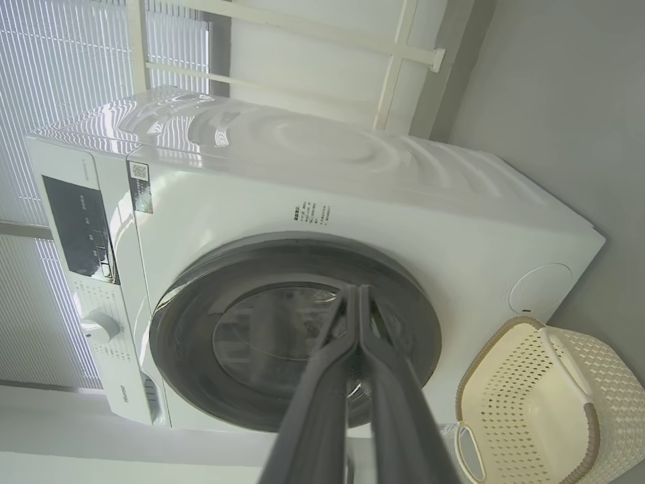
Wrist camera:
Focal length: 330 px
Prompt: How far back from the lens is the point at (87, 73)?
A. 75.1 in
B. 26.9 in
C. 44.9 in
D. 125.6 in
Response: C

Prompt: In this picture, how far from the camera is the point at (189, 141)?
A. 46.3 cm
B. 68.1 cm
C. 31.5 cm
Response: A

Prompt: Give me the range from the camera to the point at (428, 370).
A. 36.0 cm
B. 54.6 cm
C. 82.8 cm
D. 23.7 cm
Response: B

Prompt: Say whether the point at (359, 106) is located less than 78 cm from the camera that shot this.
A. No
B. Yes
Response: A

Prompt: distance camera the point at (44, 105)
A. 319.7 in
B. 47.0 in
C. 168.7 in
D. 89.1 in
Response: B

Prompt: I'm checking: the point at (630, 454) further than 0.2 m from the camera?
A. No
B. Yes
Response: B

